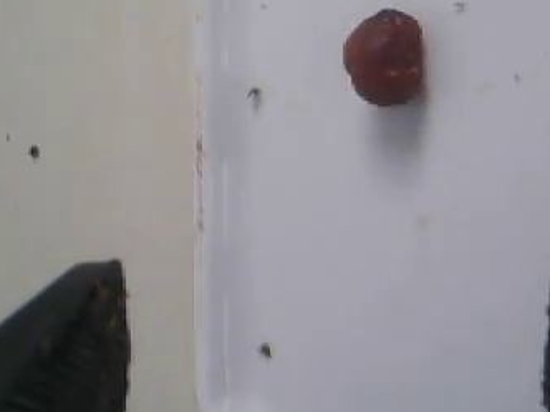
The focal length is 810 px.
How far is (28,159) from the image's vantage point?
335 millimetres

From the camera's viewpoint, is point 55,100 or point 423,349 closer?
point 423,349

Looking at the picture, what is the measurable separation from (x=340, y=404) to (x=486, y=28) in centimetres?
12.3

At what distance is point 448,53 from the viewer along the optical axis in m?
0.214

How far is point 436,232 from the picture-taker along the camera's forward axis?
0.226 m

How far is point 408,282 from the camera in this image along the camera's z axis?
0.235 m

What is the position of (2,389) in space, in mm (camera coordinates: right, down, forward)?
(-27, 18, 86)

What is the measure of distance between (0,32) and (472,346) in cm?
22.4

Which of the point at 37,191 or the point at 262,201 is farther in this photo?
the point at 37,191

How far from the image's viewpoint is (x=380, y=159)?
233 mm

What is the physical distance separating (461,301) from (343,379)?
5.0 centimetres

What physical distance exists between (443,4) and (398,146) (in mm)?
42

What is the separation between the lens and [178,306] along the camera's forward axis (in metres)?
0.297

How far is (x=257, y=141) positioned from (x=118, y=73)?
68mm

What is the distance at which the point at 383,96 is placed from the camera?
0.212m

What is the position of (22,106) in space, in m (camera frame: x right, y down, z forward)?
(-0.100, -0.040, 0.332)

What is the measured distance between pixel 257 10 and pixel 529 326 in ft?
0.402

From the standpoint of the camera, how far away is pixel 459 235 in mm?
222

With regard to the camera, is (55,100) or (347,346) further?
(55,100)

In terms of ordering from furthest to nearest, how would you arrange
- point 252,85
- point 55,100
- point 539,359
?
point 55,100, point 252,85, point 539,359

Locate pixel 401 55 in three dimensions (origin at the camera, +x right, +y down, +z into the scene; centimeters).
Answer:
(3.3, -3.9, 20.7)

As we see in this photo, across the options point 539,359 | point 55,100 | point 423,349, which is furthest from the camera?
point 55,100

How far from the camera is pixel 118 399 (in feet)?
0.397
